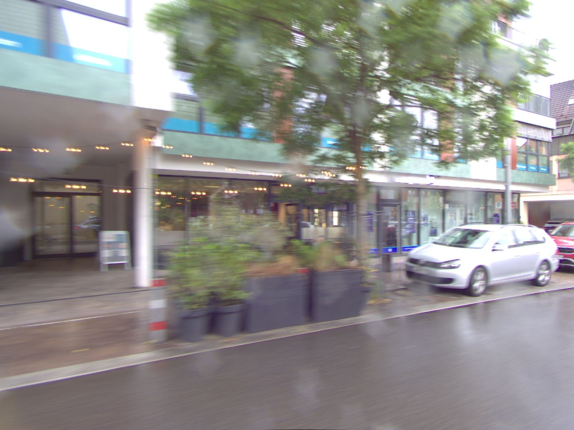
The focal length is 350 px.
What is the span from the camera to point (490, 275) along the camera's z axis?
7565mm

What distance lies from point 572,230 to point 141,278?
44.9ft

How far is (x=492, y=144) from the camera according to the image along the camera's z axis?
7435 millimetres

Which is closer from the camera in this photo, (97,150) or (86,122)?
(86,122)

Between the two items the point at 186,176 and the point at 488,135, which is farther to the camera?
the point at 186,176

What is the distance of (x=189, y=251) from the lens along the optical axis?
465 cm

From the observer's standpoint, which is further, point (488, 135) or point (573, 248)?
point (573, 248)

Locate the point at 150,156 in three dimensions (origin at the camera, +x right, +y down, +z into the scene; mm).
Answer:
(-2943, -1213, 7849)

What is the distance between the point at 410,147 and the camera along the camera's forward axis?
28.8 ft

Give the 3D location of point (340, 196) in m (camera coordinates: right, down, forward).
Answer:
(1.47, -0.50, 9.57)

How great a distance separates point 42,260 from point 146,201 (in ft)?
21.9

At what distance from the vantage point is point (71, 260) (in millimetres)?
11257

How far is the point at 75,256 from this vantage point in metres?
12.6

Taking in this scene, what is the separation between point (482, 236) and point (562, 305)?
3.60 meters

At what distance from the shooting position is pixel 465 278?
723cm

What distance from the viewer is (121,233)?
10.4m

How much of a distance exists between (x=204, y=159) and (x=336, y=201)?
3.87 meters

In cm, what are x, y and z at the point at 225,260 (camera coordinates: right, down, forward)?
(-86, 61, 503)

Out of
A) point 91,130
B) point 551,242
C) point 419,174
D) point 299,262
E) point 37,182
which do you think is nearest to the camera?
point 299,262

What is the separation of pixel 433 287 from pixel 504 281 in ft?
7.67

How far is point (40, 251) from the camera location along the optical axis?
12.5 meters

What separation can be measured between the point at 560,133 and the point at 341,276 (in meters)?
33.2

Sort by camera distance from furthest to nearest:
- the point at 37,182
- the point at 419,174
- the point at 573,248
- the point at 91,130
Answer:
the point at 37,182
the point at 419,174
the point at 573,248
the point at 91,130
